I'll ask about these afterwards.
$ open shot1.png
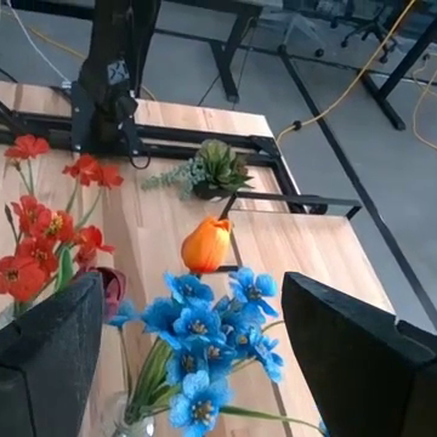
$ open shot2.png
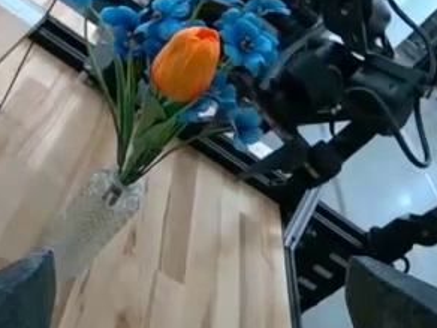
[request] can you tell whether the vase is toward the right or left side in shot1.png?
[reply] left
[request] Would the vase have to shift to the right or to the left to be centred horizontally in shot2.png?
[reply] right
